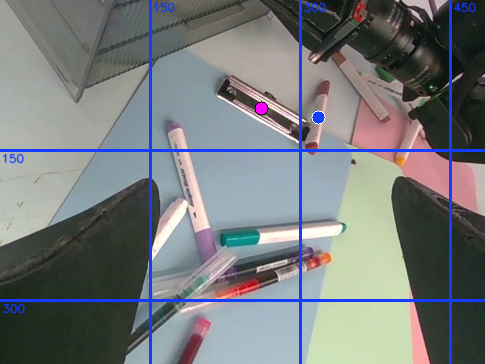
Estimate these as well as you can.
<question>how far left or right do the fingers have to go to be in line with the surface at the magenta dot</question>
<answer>1.3 cm left</answer>
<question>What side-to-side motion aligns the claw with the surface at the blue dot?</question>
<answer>4.4 cm right</answer>
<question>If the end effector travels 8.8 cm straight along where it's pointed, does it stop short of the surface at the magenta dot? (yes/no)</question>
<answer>Yes</answer>
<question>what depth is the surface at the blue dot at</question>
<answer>42.0 cm</answer>
